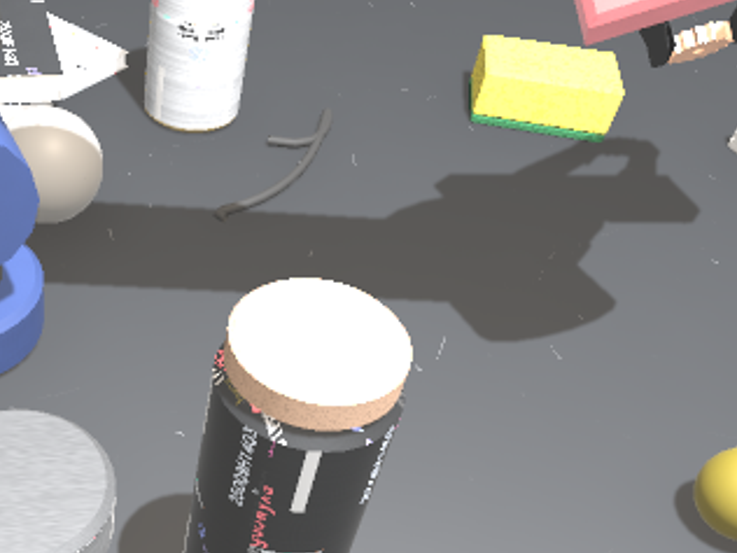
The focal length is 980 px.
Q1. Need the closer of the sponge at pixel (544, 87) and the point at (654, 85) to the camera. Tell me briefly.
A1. the sponge at pixel (544, 87)

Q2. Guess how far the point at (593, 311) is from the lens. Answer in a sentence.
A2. It's about 60 cm away.

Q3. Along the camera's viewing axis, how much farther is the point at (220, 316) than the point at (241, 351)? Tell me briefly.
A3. Around 24 cm deeper.

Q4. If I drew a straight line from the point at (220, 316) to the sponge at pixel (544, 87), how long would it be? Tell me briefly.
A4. roughly 31 cm

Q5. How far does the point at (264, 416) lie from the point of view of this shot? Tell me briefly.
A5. Close to 30 cm.

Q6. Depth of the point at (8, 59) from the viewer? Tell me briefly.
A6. Approximately 63 cm.

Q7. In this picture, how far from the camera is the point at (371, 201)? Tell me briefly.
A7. Looks like 65 cm.

